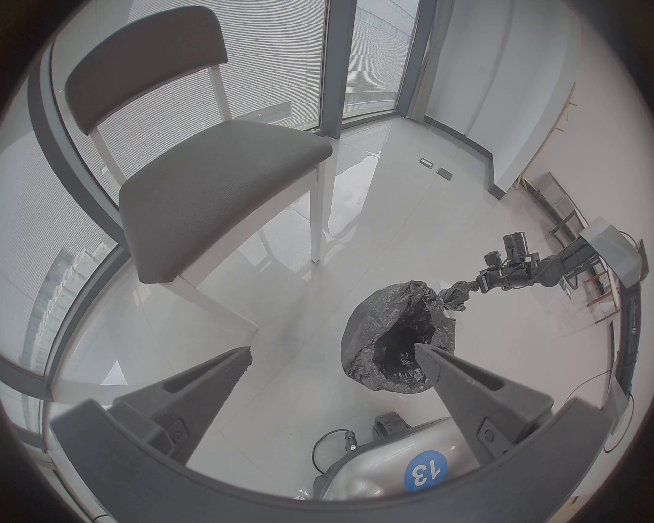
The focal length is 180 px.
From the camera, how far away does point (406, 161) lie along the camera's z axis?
1.139 m

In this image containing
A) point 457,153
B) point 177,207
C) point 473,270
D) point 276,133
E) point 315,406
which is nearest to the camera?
point 177,207

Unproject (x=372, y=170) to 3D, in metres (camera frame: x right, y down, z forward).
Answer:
(0.288, -0.583, 1.021)

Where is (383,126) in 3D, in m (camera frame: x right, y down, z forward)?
(0.580, -1.410, 1.497)

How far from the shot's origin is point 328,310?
1.918ft

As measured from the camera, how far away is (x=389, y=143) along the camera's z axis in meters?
1.269

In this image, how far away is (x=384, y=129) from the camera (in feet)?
4.719

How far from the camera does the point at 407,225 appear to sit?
2.643 feet

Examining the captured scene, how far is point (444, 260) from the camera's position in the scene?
2.375 feet

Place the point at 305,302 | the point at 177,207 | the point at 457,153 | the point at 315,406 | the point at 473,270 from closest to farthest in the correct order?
the point at 177,207
the point at 315,406
the point at 305,302
the point at 473,270
the point at 457,153

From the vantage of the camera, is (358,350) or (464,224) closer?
(358,350)

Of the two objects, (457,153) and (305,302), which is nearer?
(305,302)

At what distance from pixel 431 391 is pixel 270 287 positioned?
0.671 metres

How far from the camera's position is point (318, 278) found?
640mm

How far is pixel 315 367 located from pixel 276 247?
1.518 ft

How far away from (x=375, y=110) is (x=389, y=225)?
65.95 inches

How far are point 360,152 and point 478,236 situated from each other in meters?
0.962

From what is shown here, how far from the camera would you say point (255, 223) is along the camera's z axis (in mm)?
274

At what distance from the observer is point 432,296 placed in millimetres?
371

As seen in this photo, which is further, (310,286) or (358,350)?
(310,286)

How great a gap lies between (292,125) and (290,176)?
1.137 metres

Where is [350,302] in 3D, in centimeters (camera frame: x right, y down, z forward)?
(8.2, 14.0, 60.4)

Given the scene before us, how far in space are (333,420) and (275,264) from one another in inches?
22.10
